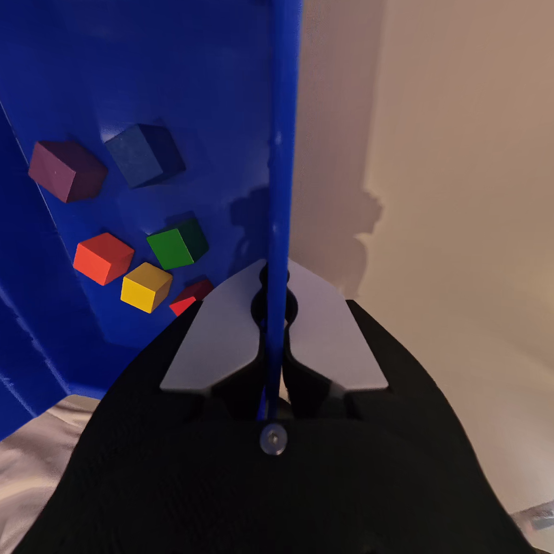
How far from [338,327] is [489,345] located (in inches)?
6.76

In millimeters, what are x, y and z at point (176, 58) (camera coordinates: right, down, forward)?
(-53, -115, 123)

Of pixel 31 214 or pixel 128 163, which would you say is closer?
pixel 128 163

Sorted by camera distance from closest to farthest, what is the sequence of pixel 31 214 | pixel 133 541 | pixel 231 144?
pixel 133 541 < pixel 231 144 < pixel 31 214

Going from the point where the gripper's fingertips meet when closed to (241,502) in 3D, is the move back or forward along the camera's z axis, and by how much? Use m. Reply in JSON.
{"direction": "back", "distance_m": 0.104}

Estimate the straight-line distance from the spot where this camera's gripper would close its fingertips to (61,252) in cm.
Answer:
18.2

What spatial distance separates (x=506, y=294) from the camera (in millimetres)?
156

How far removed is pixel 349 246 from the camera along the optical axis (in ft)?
0.521

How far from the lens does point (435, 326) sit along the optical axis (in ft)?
0.584

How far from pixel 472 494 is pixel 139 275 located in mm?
195

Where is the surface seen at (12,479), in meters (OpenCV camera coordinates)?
(-0.371, 0.285, 0.326)

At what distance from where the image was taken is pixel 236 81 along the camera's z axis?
0.403 feet

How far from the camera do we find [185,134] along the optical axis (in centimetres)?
13.9

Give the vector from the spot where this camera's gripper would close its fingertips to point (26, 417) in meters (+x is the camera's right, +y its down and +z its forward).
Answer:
(-0.200, 0.119, 0.041)

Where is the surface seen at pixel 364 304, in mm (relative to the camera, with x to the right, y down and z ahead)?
(68, 21, 179)

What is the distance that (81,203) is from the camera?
0.560ft

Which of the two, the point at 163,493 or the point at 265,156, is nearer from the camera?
the point at 163,493

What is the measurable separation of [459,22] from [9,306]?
310mm

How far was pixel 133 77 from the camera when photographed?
130 millimetres

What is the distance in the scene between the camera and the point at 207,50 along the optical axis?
0.119 meters

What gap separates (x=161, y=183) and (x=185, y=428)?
15.1 centimetres

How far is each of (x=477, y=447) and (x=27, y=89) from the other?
1.549 ft

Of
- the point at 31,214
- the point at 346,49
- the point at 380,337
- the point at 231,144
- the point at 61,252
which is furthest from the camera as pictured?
the point at 61,252

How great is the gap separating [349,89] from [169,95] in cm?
9.9

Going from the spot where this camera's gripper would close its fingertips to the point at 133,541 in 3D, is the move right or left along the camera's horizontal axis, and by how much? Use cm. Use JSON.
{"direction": "left", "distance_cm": 2.2}

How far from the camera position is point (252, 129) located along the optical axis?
13.2 centimetres

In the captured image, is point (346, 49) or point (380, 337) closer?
point (380, 337)
